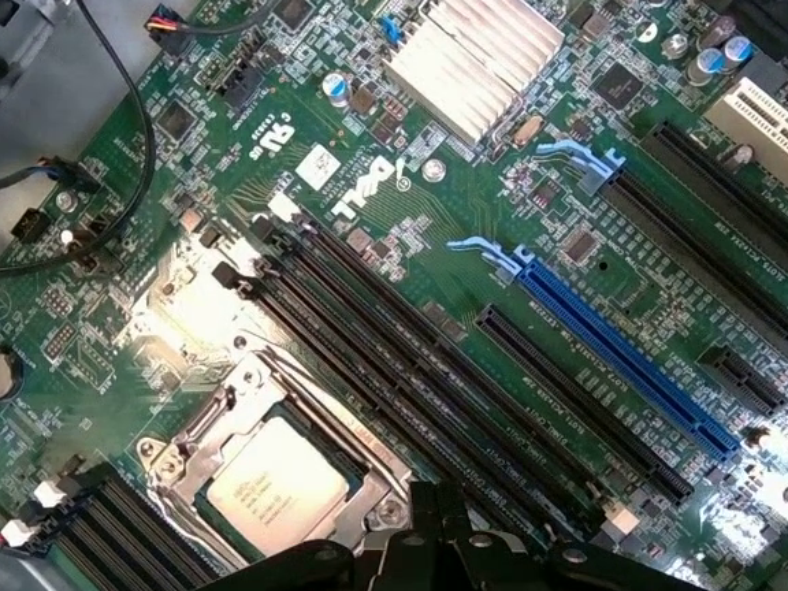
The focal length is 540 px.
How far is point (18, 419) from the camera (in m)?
0.210
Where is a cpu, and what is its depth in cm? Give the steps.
Location: (274, 482)
Edges: (237, 530), (317, 450)
Span in pixels = sqrt((317 - 237)^2 + (530 - 450)^2) = 113 px
Actual span: about 4.1 cm
Depth = focal length * actual span / span in pixels = 540 * 4.1 / 113 = 19.6 cm
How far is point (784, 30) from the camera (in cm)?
16.1
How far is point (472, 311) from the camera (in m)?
0.186
